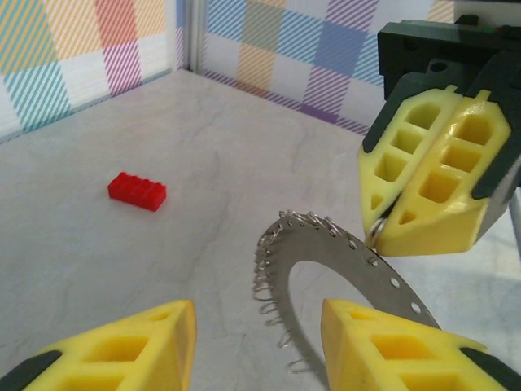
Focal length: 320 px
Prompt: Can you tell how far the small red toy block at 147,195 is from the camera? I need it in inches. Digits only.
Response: 15.3

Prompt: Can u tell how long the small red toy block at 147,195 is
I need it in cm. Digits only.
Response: 6.6

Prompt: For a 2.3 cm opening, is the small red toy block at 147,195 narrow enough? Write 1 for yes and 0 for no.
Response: 0

